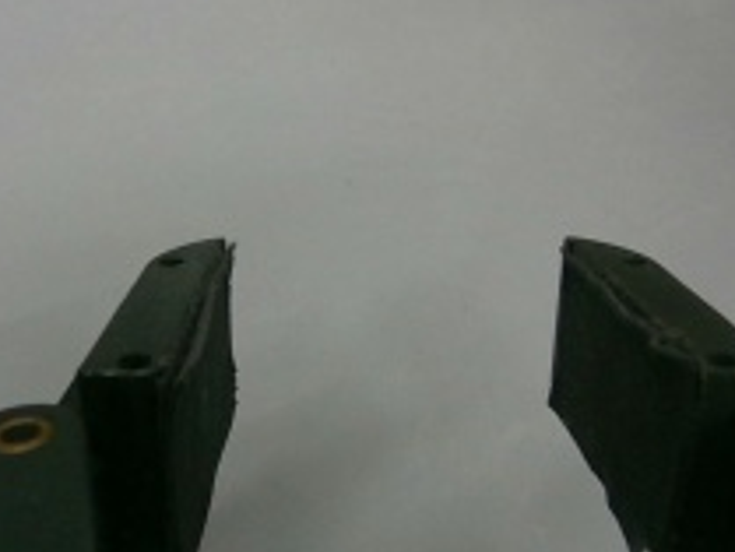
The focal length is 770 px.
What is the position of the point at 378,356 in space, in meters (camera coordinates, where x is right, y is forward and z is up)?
(0.002, 0.145, -0.015)

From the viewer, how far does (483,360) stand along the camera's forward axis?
0.151m

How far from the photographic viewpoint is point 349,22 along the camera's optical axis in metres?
0.203

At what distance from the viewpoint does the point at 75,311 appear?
13.6 centimetres

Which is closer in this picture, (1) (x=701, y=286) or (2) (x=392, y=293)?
(2) (x=392, y=293)

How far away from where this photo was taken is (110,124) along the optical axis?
0.534 ft

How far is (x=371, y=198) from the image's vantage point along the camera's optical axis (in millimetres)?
168

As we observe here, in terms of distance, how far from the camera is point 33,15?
0.176 meters

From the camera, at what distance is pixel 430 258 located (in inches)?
6.40

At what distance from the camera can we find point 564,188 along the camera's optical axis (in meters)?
0.185

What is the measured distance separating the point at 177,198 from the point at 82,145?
0.024 m

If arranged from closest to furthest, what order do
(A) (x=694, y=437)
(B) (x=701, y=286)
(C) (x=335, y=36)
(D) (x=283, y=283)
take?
1. (A) (x=694, y=437)
2. (D) (x=283, y=283)
3. (B) (x=701, y=286)
4. (C) (x=335, y=36)

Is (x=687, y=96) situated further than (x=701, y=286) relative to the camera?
Yes

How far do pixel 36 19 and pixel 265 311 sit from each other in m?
0.095

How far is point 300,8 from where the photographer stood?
7.96 inches

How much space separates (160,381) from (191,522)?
0.018m

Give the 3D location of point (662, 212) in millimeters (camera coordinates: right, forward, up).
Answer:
(72, 189, 16)

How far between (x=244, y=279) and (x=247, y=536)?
4.9 centimetres

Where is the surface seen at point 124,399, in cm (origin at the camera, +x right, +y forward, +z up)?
(-2.2, 7.0, -1.1)

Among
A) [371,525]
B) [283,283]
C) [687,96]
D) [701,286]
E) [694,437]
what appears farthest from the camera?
[687,96]

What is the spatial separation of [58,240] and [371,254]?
0.062 m

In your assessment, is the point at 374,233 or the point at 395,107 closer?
the point at 374,233

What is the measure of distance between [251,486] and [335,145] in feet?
0.270
